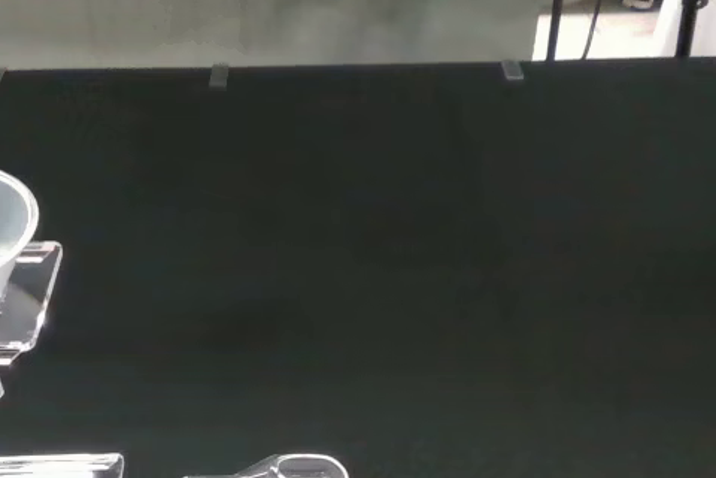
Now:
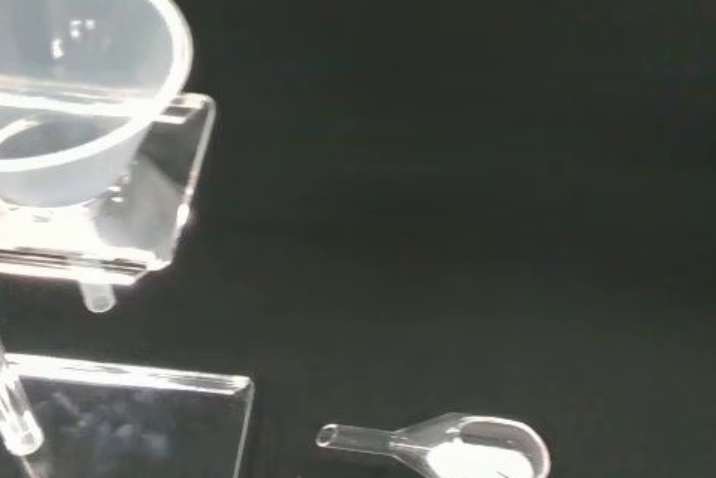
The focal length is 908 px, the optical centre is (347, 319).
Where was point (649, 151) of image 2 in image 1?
[423, 255]
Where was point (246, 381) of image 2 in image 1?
[118, 456]
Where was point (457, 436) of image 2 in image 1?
[279, 473]
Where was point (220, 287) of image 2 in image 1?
[94, 391]
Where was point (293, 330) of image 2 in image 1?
[154, 415]
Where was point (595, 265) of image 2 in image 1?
[384, 341]
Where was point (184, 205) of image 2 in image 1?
[42, 312]
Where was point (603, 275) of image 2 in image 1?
[390, 348]
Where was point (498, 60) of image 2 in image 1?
[307, 199]
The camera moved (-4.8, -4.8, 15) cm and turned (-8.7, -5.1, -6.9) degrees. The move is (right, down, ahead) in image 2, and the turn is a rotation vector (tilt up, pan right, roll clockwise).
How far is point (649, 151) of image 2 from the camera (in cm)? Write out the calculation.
Same point in image 1: (423, 255)
Lens distortion: small
Without the rotation = (423, 255) rotated by (8.7, 5.1, 6.9) degrees = (524, 127)
Parallax in x = 524 − 649 = -125 px
Pixels from centre = 524 − 347 = 177 px
Depth = (focal length × move right − pixels from centre × move ahead) / parallax = (908 × (-4.8) − 177 × 15) / (-125) = (-4358.4 − 2655) / (-125) = -7013.4 / (-125) = 56.1 cm
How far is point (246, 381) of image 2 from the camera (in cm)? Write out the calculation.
Same point in image 1: (118, 456)
Lens distortion: small
Without the rotation = (118, 456) rotated by (8.7, 5.1, 6.9) degrees = (198, 293)
Parallax in y = 293 − 381 = -88 px
Pixels from centre = 293 − 319 = -26 px
Depth = (focal length × move down − pixels from centre × move ahead) / parallax = (908 × (-4.8) − (-26) × 15) / (-88) = (-4358.4 − (-390)) / (-88) = -3968.4 / (-88) = 45.1 cm
